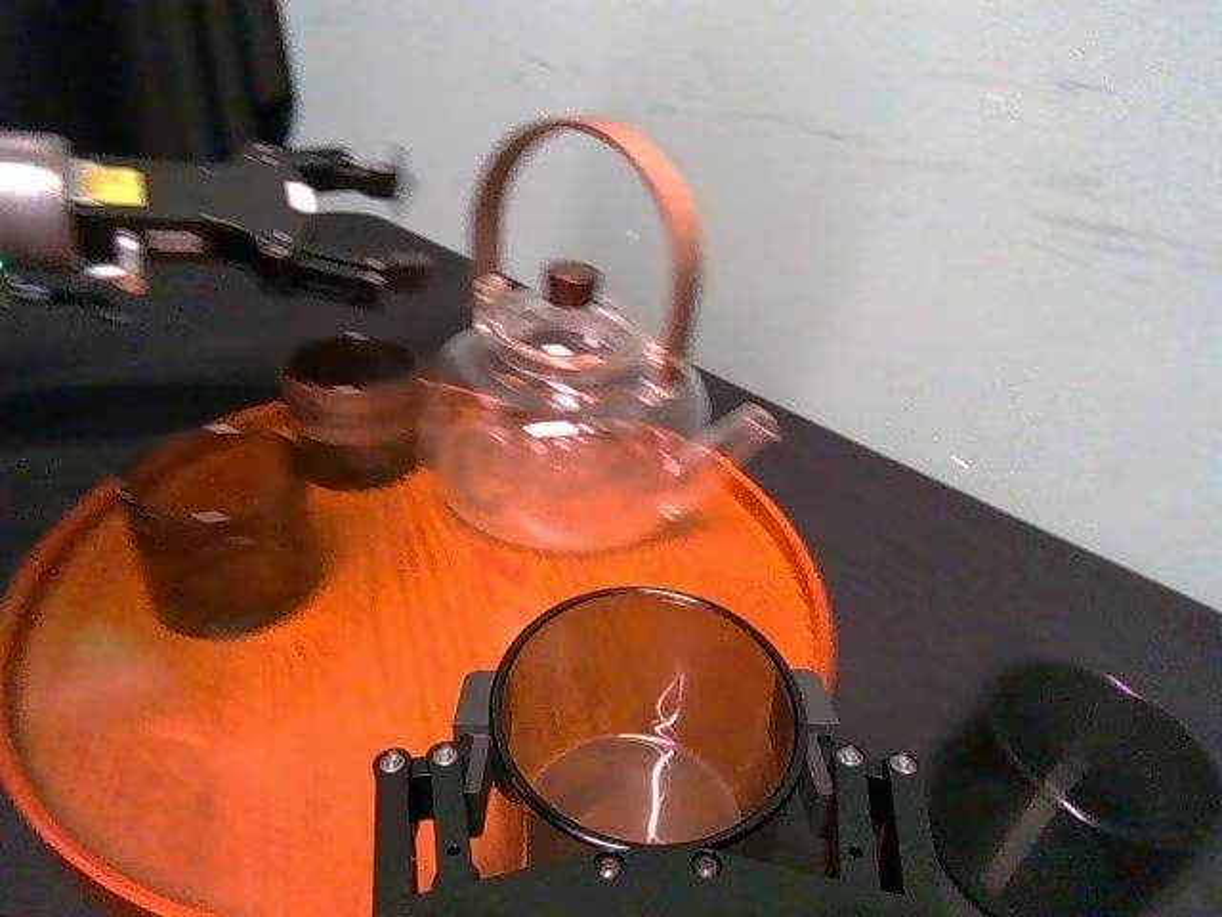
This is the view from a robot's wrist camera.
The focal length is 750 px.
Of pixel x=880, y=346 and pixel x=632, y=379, pixel x=632, y=379 is higher.
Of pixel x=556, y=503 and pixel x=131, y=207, pixel x=131, y=207 is higher.
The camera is 23.0 cm above the table.
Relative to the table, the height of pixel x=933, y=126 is 19.1 cm.
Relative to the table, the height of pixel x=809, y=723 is 10.9 cm.
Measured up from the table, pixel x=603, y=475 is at 5.2 cm.
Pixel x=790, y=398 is 0.0 cm above the table.
